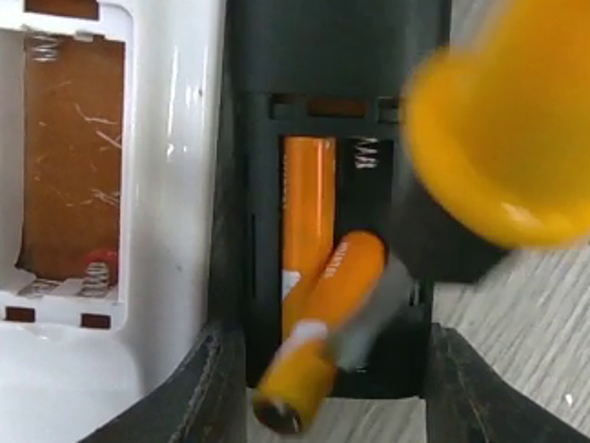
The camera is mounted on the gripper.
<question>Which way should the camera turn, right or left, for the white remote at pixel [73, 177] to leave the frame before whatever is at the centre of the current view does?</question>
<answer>right</answer>
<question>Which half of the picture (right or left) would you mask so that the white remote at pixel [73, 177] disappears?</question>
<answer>left</answer>
